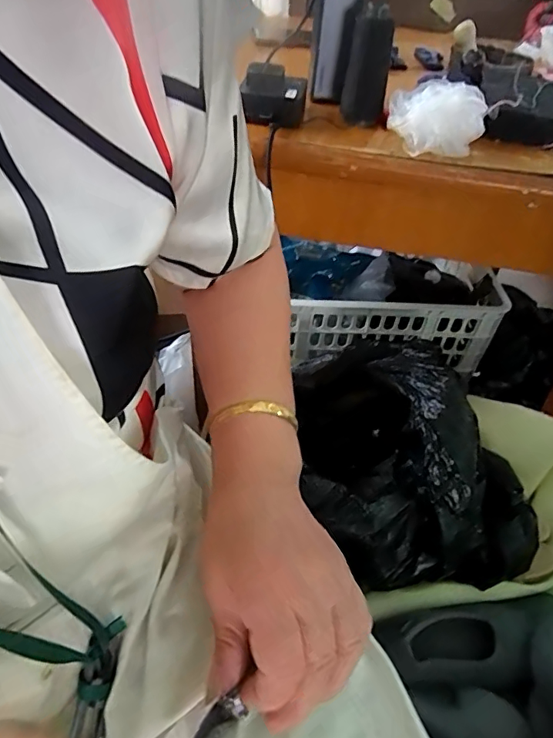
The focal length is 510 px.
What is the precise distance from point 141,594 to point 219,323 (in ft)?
0.62

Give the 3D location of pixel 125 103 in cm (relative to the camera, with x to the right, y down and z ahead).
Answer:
(-5.6, -9.9, 18.9)

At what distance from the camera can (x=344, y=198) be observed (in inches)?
22.66

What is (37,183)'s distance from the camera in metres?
0.18

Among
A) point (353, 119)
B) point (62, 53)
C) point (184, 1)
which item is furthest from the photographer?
point (353, 119)

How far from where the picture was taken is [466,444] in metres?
0.63

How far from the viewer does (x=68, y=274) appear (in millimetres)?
197

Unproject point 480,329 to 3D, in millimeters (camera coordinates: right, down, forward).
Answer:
(363, -71, 901)

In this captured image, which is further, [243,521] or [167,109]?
[243,521]

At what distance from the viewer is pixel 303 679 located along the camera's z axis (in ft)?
0.80

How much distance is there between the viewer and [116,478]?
23.4 cm

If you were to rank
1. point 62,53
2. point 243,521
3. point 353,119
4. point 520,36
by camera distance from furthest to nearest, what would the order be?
point 520,36
point 353,119
point 243,521
point 62,53

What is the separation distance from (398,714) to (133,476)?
21.6 cm

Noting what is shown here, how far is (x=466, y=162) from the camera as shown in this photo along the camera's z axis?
1.721 ft

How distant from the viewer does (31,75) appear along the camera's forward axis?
173 millimetres

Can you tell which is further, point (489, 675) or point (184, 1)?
point (489, 675)

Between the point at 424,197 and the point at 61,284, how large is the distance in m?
0.44

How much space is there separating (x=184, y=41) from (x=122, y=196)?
6.7 centimetres

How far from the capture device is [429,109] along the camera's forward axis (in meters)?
0.52

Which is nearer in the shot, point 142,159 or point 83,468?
point 142,159

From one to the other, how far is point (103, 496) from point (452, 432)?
477 mm

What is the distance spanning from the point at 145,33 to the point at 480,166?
43.1cm

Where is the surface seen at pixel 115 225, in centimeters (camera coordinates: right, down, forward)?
(-6.4, -5.8, 20.2)
